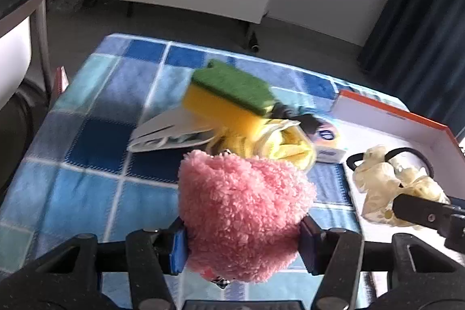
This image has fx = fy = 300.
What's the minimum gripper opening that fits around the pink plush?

1.9 in.

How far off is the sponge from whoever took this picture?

8.7 in.

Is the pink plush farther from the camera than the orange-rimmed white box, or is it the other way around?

The orange-rimmed white box.

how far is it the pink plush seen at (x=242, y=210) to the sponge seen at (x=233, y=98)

4.9 in.

